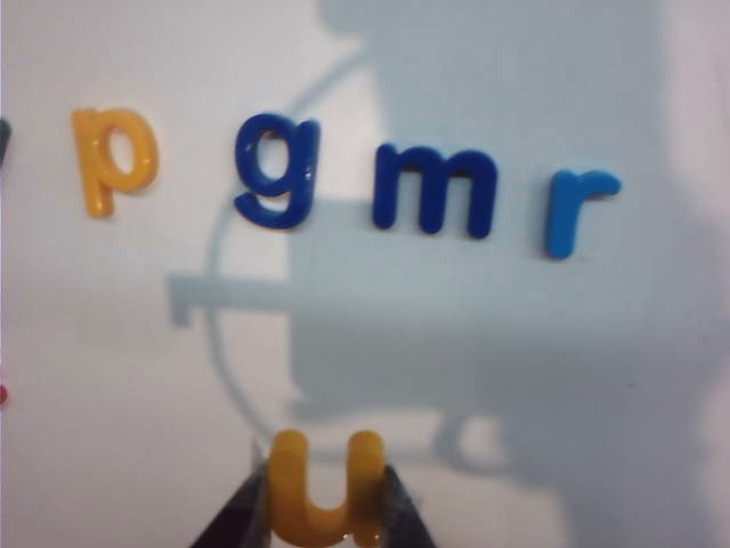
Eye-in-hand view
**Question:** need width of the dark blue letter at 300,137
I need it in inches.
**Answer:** 0.9 inches

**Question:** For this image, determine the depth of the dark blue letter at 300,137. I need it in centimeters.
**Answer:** 14.3 centimeters

